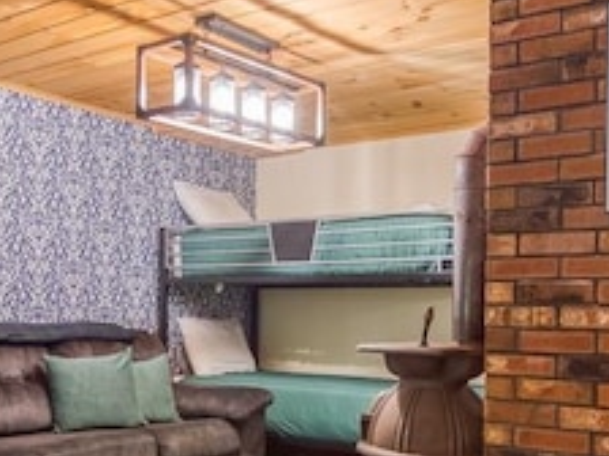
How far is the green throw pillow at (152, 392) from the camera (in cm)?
463.7
